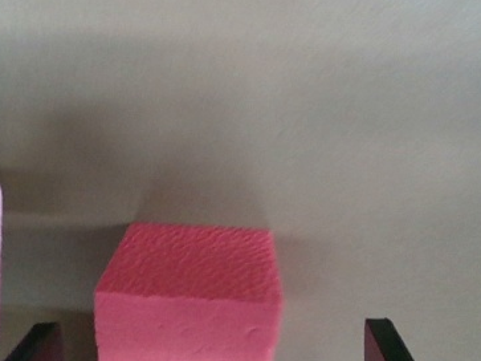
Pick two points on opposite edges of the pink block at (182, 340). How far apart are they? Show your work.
True size ~ 5.7 cm
Edges: (97, 339), (276, 343)
Size in pixels = sqrt((276 - 97)**2 + (343 - 339)**2) = 179 px
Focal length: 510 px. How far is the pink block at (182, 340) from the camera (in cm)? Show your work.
Distance = focal length * true size / size in pixels = 510 * 5.7 / 179 = 16.2 cm
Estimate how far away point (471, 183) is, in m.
0.219
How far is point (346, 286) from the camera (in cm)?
22.8
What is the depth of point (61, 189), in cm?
21.6
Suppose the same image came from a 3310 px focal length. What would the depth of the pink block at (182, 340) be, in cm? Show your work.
Distance = focal length * true size / size in pixels = 3310 * 5.7 / 179 = 105.4 cm
